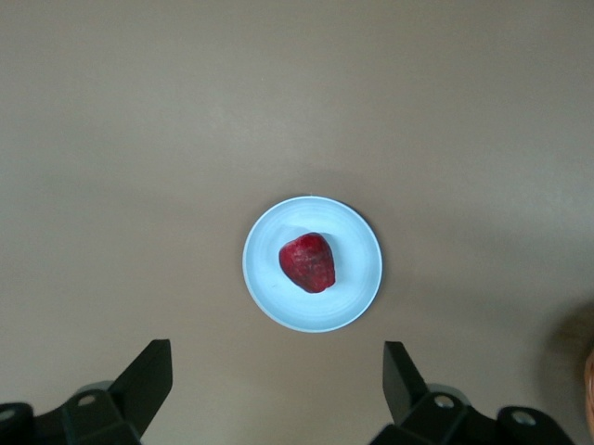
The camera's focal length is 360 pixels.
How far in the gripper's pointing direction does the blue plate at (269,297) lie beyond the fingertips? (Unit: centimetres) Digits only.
37.1
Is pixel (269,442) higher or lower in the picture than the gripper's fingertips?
lower
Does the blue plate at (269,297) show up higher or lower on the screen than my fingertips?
higher
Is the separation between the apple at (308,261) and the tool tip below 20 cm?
no
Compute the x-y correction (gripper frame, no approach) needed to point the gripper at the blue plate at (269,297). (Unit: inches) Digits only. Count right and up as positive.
(-1.4, -3.0)
